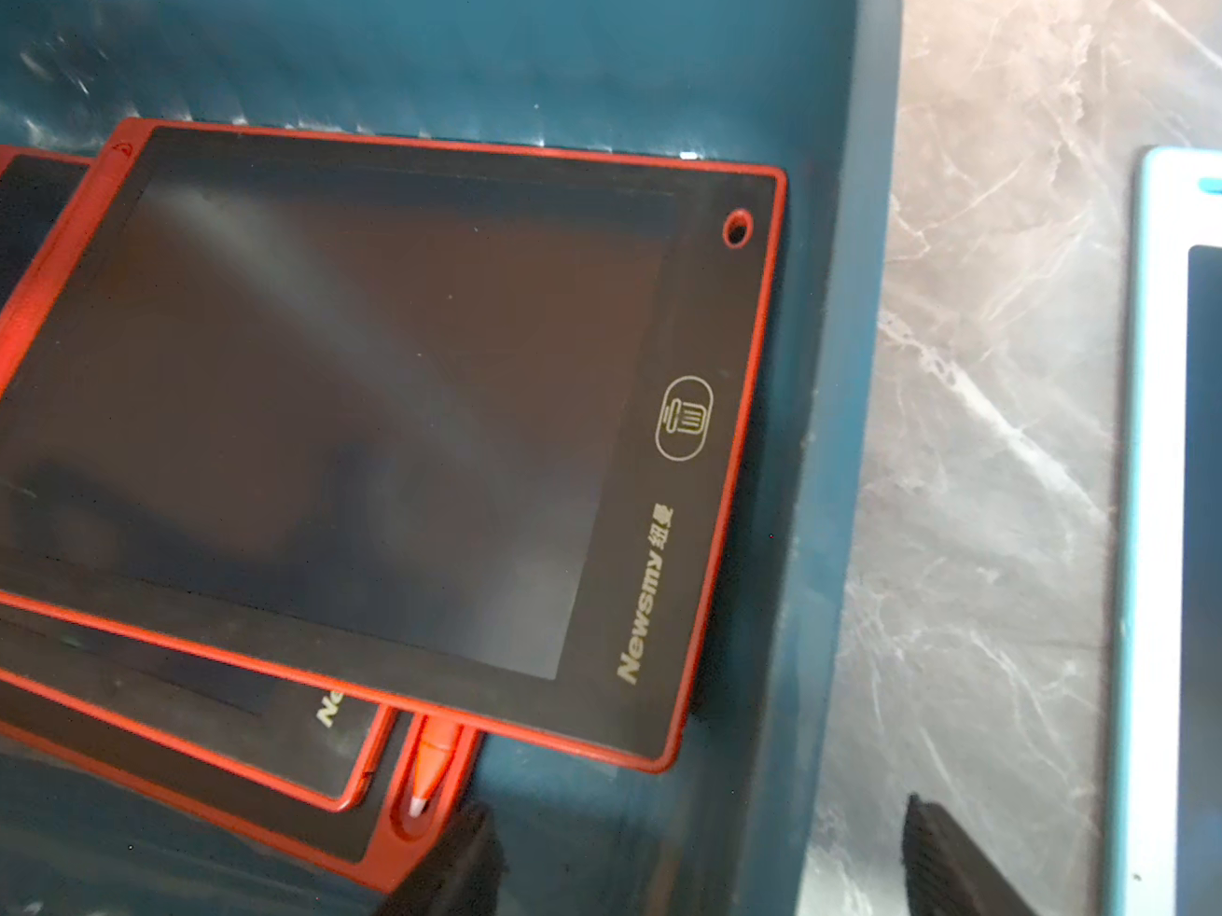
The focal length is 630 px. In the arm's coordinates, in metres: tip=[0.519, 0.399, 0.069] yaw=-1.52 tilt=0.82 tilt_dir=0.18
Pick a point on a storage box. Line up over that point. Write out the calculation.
Storage box: pixel (838, 421)
Spot straight below the gripper: (735, 806)
Error right in the image ~ 0.021 m
Error up in the image ~ 0.054 m
Image right, in the arm's axes = (cos(yaw), sin(yaw)) = (cos(-1.52), sin(-1.52)) = (0.051, -0.999)
Image up, in the arm's axes = (-sin(yaw), cos(yaw)) = (0.999, 0.051)
Move = error right * image right + error up * image up = 0.021 * (0.051, -0.999) + 0.054 * (0.999, 0.051) = (0.055, -0.018) m
Goal = tip + move = (0.519, 0.399) + (0.055, -0.018) = (0.574, 0.381) m
Length of the move = sqrt(0.055**2 + (-0.018)**2) = 0.058 m
Lined up already (within 0.02 m)? 0.058 >= 0.02, so no
